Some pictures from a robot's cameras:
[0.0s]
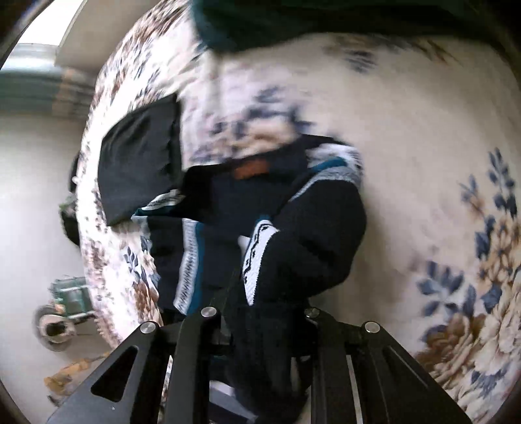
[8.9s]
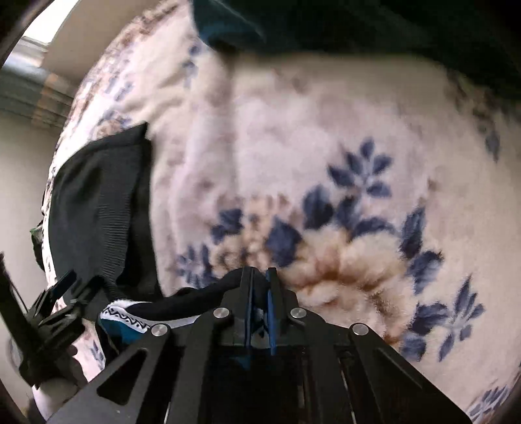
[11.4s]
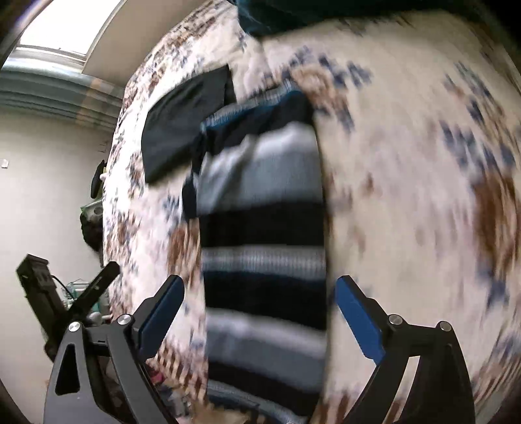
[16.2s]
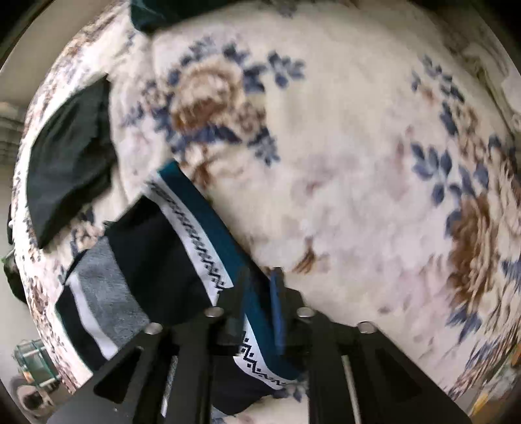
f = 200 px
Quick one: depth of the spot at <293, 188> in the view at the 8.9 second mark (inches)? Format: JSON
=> {"estimate_in": 5.2}
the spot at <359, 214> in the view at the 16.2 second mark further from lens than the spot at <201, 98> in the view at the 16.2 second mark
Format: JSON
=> {"estimate": false}
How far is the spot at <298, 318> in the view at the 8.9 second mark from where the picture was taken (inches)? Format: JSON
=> {"estimate_in": 3.0}
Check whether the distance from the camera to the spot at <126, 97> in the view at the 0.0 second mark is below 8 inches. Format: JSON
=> {"estimate": false}
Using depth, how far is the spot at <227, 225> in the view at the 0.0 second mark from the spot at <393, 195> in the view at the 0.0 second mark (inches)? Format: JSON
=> {"estimate_in": 9.2}
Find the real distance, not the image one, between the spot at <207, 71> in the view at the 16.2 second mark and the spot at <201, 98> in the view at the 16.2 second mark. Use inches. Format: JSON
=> {"estimate_in": 1.9}
